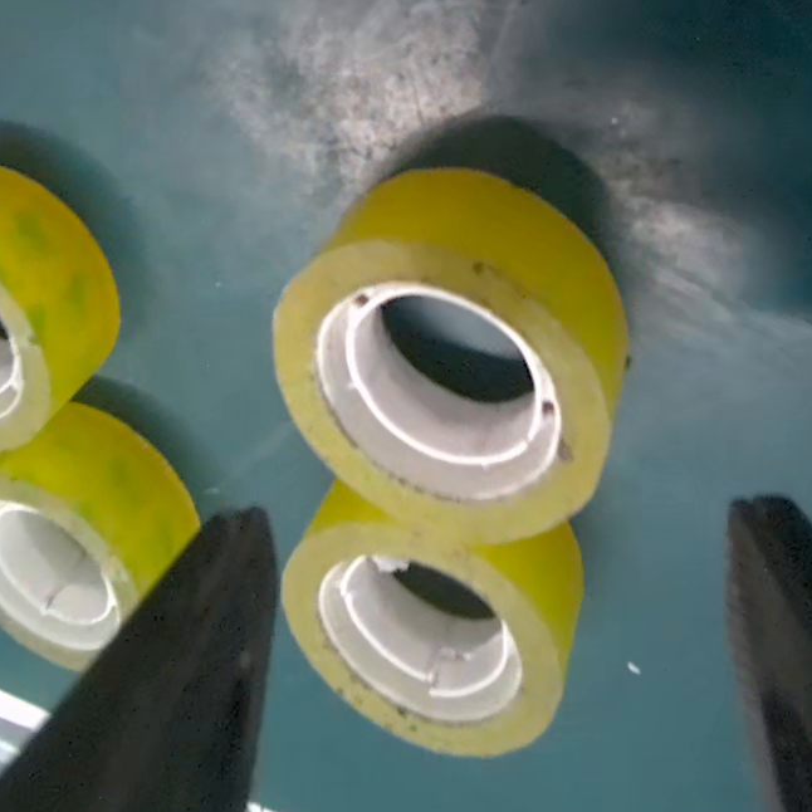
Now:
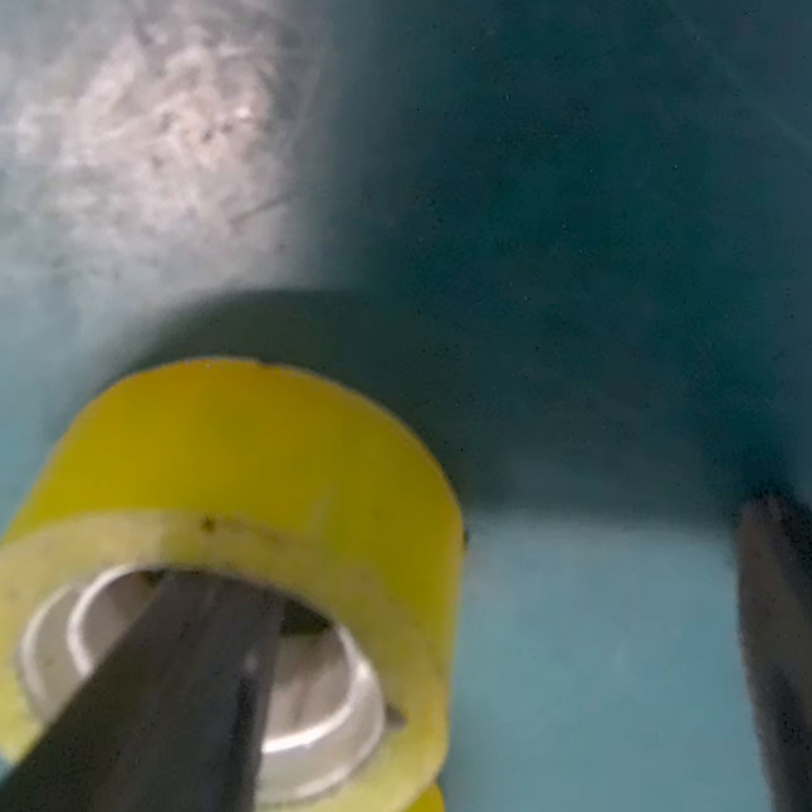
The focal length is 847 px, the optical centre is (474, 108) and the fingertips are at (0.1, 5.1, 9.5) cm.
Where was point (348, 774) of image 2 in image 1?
[516, 490]
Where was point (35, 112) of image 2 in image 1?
[327, 38]
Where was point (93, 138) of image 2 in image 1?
[361, 58]
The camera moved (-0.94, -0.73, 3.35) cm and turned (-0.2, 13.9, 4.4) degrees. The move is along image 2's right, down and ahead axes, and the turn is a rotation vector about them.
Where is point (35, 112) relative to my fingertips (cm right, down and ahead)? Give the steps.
Match in image 1: (327, 38)
Lens distortion: small, but non-square pixels can throw off triangulation
Depth by eye ~ 7.9 cm
Right of the camera = (x - centre x) * depth / focal length = (35 - 474) * 7.9 / 847 = -4.1 cm
Down from the camera = (y - centre y) * depth / focal length = (112 - 108) * 7.9 / 847 = 0.0 cm
From the fingertips = (right, down, depth) - fingertips = (-4.1, 0.0, 7.9) - (0.1, 5.1, 9.5) = (-4.2, -5.1, -1.6) cm
Would closing now pinch that exact spot? no
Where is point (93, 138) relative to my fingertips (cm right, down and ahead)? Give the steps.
Match in image 1: (361, 58)
Lens distortion: small, but non-square pixels can throw off triangulation
Depth by eye ~ 8.0 cm
Right of the camera = (x - centre x) * depth / focal length = (93 - 474) * 8.0 / 847 = -3.6 cm
Down from the camera = (y - centre y) * depth / focal length = (138 - 108) * 8.0 / 847 = 0.3 cm
From the fingertips = (right, down, depth) - fingertips = (-3.6, 0.3, 8.0) - (0.1, 5.1, 9.5) = (-3.7, -4.8, -1.5) cm
Would closing now pinch that exact spot? no
